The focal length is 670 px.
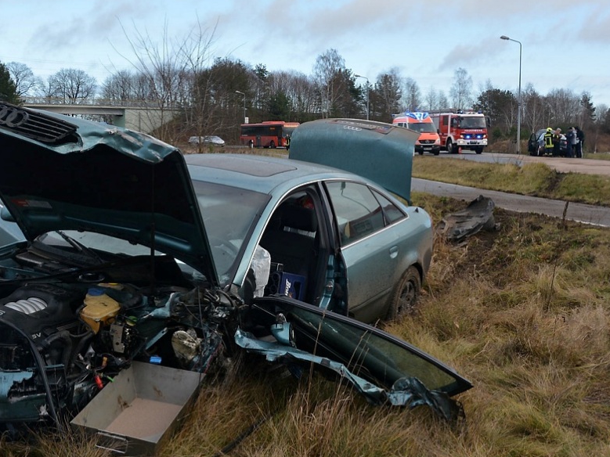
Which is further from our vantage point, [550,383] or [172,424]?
[550,383]

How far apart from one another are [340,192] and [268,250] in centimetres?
71

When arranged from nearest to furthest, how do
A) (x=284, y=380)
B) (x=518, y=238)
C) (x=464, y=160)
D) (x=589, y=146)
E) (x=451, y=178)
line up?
(x=284, y=380) < (x=518, y=238) < (x=451, y=178) < (x=464, y=160) < (x=589, y=146)

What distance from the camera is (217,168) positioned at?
15.5 ft

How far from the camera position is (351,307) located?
462 cm

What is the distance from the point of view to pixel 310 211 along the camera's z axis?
190 inches

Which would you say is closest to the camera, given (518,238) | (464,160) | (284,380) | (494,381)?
(284,380)

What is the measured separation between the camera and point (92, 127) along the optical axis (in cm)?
299

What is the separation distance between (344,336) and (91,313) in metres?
1.26

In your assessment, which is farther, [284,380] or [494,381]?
[494,381]

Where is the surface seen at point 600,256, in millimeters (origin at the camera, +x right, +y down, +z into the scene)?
(3241, 302, 7496)

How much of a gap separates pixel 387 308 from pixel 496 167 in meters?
14.3

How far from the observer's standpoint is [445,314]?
566 centimetres

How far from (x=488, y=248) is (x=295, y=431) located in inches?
235

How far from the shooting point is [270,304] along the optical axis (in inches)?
139

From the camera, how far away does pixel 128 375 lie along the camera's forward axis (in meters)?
3.37

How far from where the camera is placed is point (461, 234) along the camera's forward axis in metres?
9.34

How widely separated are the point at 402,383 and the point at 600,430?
3.97 feet

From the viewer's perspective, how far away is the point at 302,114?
156ft

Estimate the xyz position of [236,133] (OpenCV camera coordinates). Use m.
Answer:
(-1.56, -2.19, 15.40)

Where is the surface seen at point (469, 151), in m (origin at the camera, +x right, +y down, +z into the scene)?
(9.41, -4.43, 38.70)

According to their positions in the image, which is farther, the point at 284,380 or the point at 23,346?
the point at 284,380

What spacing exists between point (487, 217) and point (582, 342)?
4.78m
